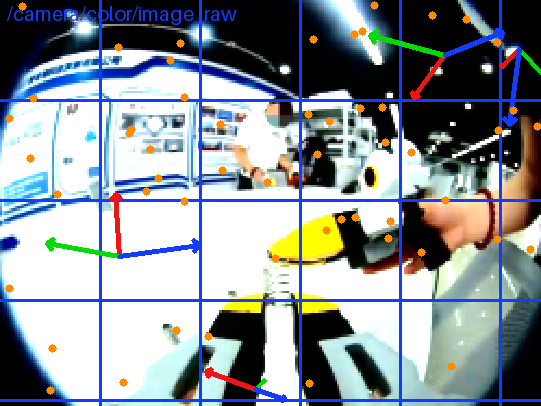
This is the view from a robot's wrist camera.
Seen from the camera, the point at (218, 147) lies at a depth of 2.37 m.
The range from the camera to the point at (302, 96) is 3.60 m.
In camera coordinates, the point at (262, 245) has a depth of 0.45 m.
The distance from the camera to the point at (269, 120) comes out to 1.47 m.
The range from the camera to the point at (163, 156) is 1.83 m.
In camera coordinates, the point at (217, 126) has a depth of 2.29 m.
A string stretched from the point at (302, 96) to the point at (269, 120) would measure 2.83 m.
